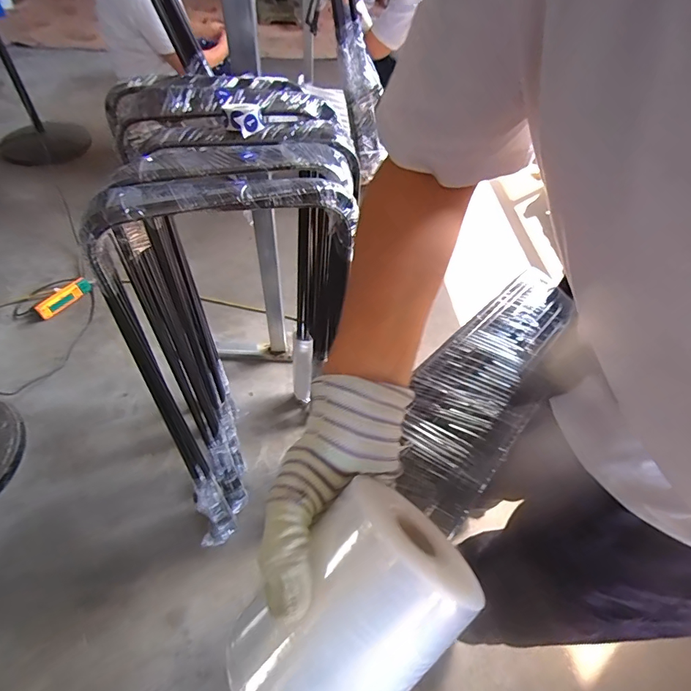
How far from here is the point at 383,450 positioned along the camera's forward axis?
0.238m

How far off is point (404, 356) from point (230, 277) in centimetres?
144.8

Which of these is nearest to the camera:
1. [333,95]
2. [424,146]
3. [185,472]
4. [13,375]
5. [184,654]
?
[424,146]

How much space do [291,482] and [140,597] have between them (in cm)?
97.7

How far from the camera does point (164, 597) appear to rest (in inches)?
37.40

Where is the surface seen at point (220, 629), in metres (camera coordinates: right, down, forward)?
(-0.278, 0.633, 0.933)

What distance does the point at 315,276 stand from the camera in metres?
0.963

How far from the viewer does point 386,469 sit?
0.241 meters

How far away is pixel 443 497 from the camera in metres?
0.295

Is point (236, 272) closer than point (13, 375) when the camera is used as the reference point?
No

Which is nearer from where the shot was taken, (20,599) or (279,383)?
(20,599)

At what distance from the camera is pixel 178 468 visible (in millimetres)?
1153

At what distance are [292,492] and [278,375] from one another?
117.3cm

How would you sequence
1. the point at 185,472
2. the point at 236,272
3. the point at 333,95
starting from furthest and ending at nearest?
the point at 333,95 → the point at 236,272 → the point at 185,472

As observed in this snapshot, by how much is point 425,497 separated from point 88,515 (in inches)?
42.12

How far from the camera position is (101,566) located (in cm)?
99.4

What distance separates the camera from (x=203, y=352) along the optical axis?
0.946 meters

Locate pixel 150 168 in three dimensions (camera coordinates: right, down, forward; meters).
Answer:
(-0.253, -0.229, 0.543)

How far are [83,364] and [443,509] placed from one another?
4.465ft

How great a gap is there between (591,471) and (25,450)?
1.323m

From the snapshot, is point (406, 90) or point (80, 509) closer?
point (406, 90)

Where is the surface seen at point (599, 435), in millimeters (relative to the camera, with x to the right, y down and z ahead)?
(219, 77, 361)

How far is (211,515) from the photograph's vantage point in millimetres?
935
